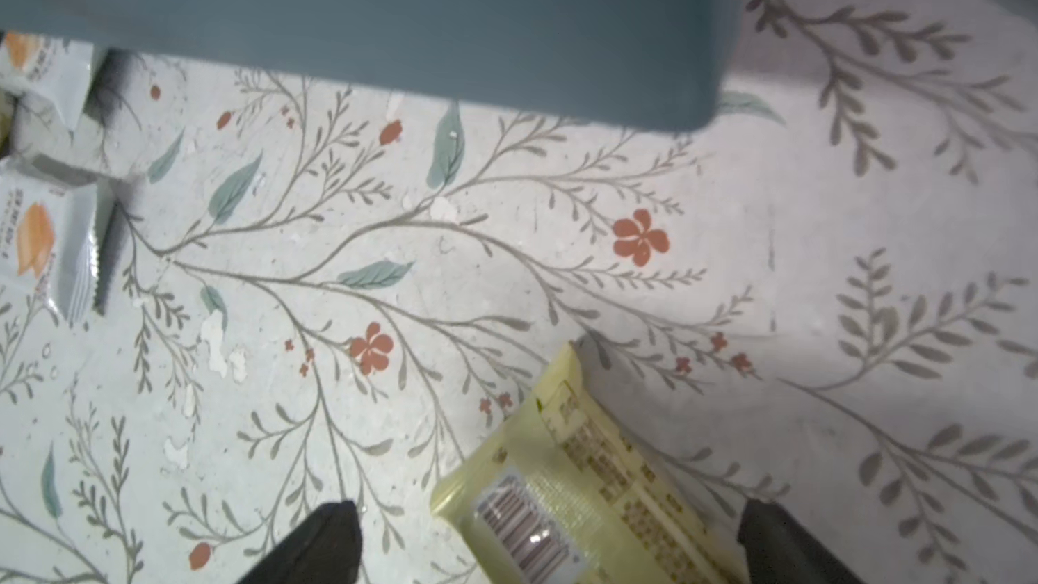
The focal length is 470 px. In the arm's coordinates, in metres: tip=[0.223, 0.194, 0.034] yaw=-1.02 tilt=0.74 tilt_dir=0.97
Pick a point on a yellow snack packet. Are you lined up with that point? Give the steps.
Yellow snack packet: at (611, 569)
Going straight down, the gripper lands at: (561, 524)
Offset right in the picture ≈ 0.011 m
Offset up in the picture ≈ -0.008 m
Picture right, in the arm's axes = (cos(yaw), sin(yaw)) = (cos(-1.02), sin(-1.02)) = (0.523, -0.852)
Picture up, in the arm's axes = (-sin(yaw), cos(yaw)) = (0.852, 0.523)
Move = offset right × picture right + offset up × picture up = 0.011 × (0.523, -0.852) + (-0.008) × (0.852, 0.523) = (-0.001, -0.014) m
New position = tip + move = (0.223, 0.194) + (-0.001, -0.014) = (0.222, 0.180) m
Distance to move = √((-0.001)² + (-0.014)²) = 0.014 m
Lined up (within 0.02 m)? 0.014 < 0.02, so yes
